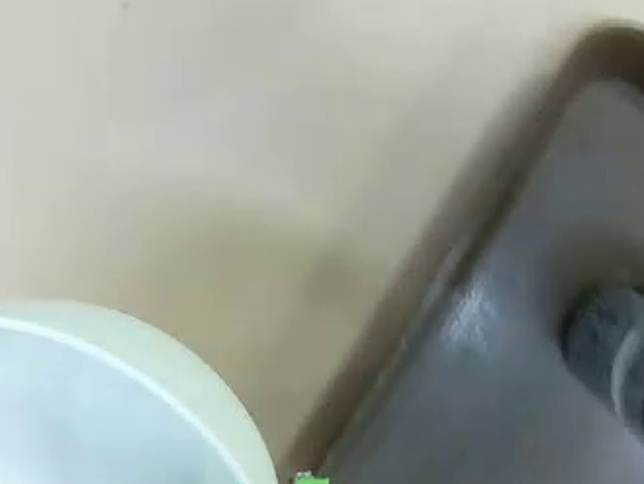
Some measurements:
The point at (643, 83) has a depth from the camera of 10.5in.
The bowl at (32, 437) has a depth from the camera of 5.9in.
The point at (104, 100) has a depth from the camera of 10.6in.
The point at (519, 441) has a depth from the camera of 11.7in.
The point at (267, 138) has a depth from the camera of 10.8in.
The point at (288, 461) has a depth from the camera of 11.7in.
